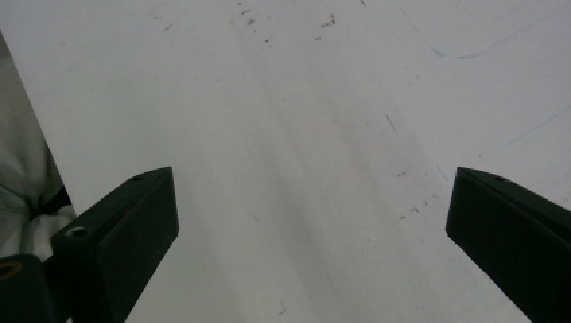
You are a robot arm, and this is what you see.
Operator: Estimate the distance from the camera to the spot at pixel (344,284). Report lengths in cm. Round it. Number only.
Robot: 20
Operator: How far is the spot at pixel (260,66) from me, looking through this camera? Report lengths in cm. Round it. Number only.
Robot: 23
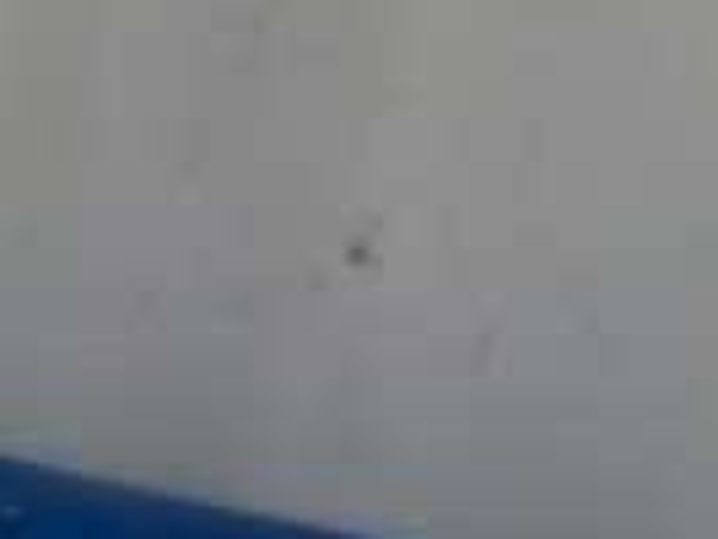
Operator: Estimate the distance from the camera to the spot at pixel (342,498). Report lengths in cm. Round it. Number only.
Robot: 33
Operator: How far is the spot at pixel (62,390) from me, looking through this camera? Report lengths in cm. Round it. Number only.
Robot: 32
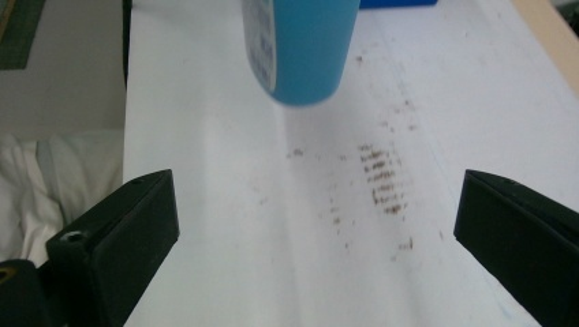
Operator: Estimate the distance from the camera to the spot at pixel (406,64). Report lengths in cm. Round it. Number only.
Robot: 35
Operator: How far is the spot at pixel (339,252) from me, looking through this camera? Report lengths in cm. Round it. Number only.
Robot: 25
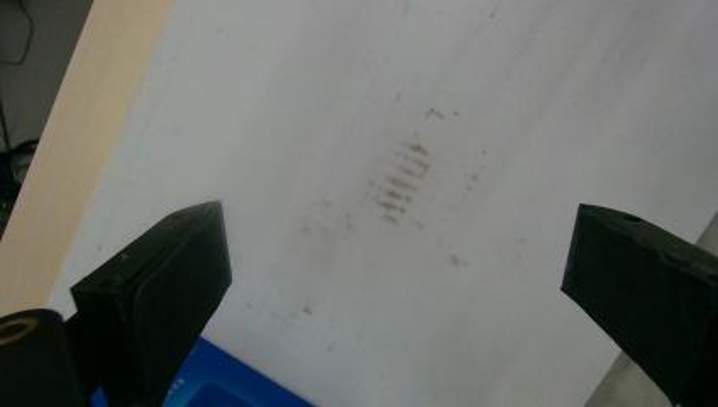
Operator: Estimate the distance from the camera to the spot at pixel (280,43). Report lengths in cm. Round it. Number only.
Robot: 33
Operator: How far is the spot at pixel (29,189) from me, looking through this camera? Report lengths in cm. Round it. Number only.
Robot: 40
